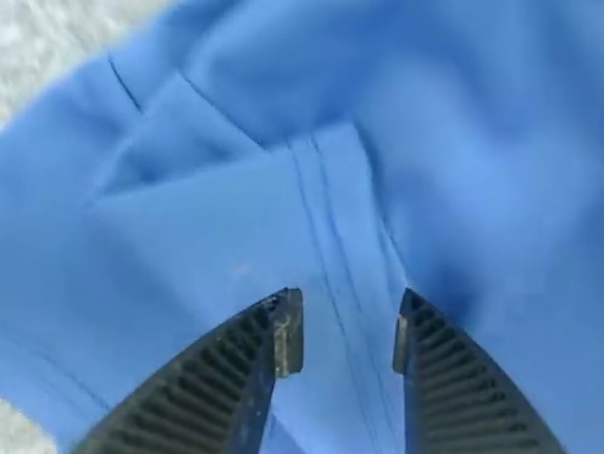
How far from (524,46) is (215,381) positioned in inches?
3.79

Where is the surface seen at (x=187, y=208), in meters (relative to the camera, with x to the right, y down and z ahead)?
(-0.029, -0.005, 0.141)

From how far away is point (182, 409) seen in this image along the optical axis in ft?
0.303

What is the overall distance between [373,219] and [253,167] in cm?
3.3

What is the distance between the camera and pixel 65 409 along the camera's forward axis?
6.44 inches

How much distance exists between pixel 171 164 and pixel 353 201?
4.6 cm

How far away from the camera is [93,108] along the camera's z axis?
13.3 centimetres

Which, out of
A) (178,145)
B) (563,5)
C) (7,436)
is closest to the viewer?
(563,5)

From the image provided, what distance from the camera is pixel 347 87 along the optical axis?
5.08 inches

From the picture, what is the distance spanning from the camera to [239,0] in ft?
0.400

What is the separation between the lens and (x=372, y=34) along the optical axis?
0.123 metres

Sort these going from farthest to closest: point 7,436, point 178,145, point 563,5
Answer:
1. point 7,436
2. point 178,145
3. point 563,5

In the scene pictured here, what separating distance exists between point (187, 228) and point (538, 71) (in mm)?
93

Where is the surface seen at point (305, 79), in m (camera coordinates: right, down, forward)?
(0.001, -0.034, 0.128)

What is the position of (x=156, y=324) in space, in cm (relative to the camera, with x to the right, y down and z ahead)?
(-3.9, 2.6, 15.4)

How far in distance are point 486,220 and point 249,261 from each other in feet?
0.203

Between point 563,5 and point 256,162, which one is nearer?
point 563,5

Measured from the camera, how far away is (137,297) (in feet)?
0.496

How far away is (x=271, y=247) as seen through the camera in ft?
0.470

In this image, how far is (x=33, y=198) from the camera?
14.1 centimetres

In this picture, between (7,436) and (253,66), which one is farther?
(7,436)

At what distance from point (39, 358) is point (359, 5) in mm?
126

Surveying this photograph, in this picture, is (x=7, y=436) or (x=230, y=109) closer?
(x=230, y=109)
